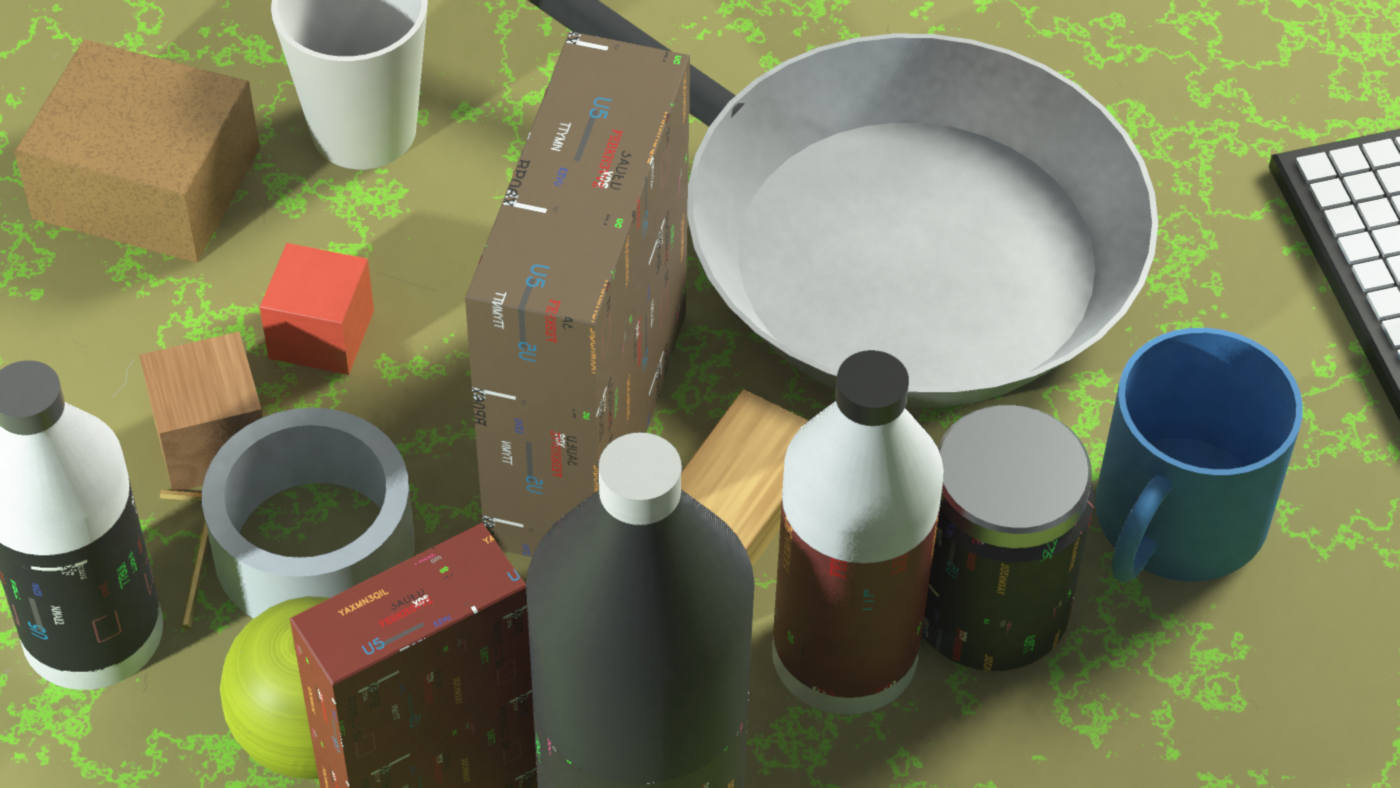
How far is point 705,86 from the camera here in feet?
5.028

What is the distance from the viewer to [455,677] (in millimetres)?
1219

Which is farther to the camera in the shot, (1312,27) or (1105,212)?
(1312,27)

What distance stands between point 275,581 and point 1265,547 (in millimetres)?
476

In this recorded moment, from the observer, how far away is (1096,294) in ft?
4.929

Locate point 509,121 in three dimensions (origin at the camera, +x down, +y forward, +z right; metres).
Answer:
(-0.147, 1.580, -0.103)

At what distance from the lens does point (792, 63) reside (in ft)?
5.076

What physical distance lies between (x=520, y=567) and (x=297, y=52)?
0.292m

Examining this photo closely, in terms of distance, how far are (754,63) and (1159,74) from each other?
0.731 feet

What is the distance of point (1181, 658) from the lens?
1.382 metres

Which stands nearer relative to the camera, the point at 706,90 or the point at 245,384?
the point at 245,384

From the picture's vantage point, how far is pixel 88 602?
1307 mm

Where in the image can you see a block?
(317,308)

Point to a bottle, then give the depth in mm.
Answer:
(856, 543), 1247 mm

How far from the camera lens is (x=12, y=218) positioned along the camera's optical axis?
5.031 feet

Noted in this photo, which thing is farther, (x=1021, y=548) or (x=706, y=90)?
(x=706, y=90)

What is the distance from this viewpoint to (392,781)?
1.252 m

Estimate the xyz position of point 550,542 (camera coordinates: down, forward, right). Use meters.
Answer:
(0.057, 1.118, -0.057)

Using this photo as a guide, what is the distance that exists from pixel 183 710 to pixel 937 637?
353mm
